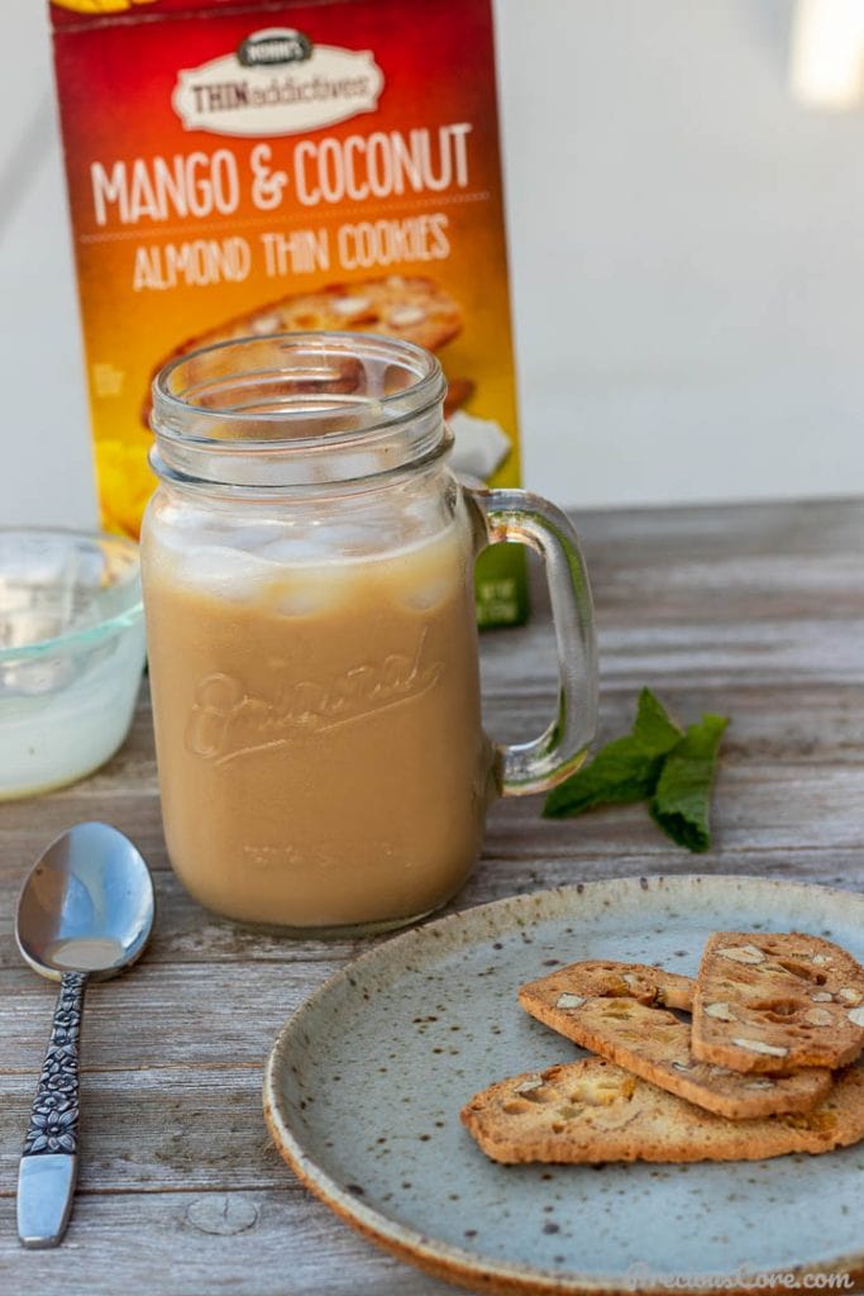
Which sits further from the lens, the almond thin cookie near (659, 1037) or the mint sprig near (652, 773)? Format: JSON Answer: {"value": "mint sprig"}
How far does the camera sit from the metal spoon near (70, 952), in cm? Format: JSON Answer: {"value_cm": 60.2}
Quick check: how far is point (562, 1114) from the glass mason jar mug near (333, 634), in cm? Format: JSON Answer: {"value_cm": 12.7}
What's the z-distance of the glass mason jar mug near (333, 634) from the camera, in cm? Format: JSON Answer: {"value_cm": 58.2}
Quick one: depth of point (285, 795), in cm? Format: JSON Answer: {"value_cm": 59.1}
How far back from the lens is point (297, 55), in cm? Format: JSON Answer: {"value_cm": 74.3}
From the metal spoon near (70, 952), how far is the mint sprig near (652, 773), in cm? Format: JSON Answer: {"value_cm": 16.7}
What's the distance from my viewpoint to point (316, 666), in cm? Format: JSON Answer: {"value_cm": 58.3}
